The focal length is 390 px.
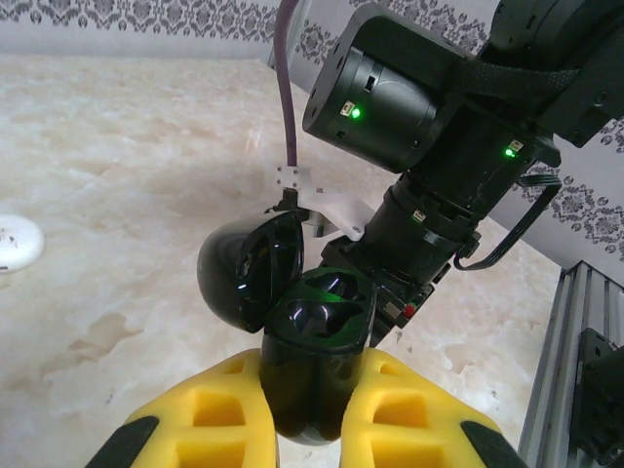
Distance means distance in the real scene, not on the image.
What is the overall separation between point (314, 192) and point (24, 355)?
0.212m

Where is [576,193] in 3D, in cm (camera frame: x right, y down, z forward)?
(44.8, -7.2, 62.7)

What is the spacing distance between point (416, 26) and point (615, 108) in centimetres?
9.4

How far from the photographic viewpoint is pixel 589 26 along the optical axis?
0.154 m

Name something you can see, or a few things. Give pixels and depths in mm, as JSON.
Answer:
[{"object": "charging case", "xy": [317, 340], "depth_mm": 70}]

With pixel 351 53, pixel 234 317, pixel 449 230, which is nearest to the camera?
pixel 234 317

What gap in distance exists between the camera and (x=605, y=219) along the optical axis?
615 millimetres

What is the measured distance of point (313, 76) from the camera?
0.852m

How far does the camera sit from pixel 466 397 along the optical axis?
0.336 metres

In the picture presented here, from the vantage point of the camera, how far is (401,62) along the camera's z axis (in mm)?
176

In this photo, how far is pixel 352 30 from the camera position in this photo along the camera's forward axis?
17.8cm

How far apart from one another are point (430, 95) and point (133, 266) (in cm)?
25.5

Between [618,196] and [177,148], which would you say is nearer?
[177,148]

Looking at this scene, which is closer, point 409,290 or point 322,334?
point 322,334

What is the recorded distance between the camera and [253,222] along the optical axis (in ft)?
0.274

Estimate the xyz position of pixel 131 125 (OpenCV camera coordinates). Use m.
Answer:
(-0.212, -0.136, 0.463)

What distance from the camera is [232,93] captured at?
2.115ft

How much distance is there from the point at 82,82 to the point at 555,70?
0.534 m
